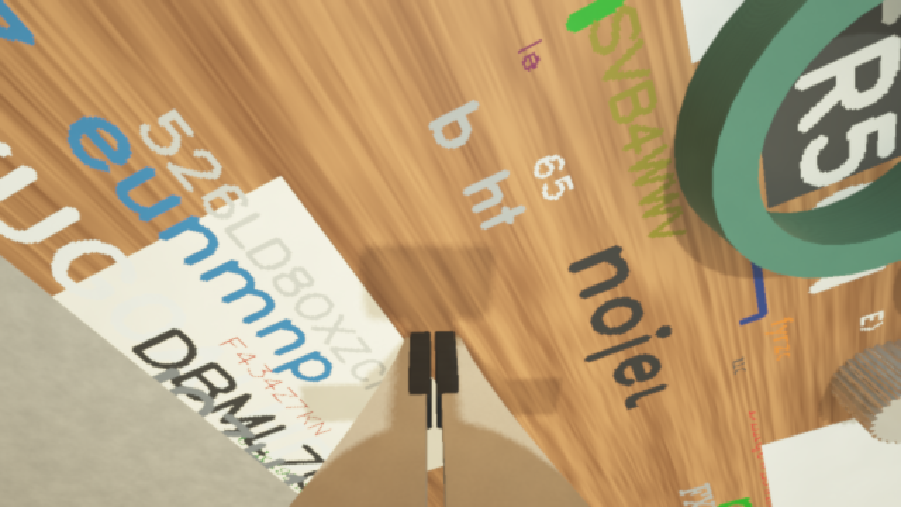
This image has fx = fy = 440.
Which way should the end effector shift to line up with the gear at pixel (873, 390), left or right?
Right.

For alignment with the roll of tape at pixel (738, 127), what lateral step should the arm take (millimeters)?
Right: 86 millimeters.

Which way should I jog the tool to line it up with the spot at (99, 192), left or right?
Left.

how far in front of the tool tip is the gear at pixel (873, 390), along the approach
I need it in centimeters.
About 3.8 centimeters.

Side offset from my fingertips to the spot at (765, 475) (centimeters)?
Right: 19.1 centimeters.

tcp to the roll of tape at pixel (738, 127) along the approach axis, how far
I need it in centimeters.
About 3.1 centimeters.

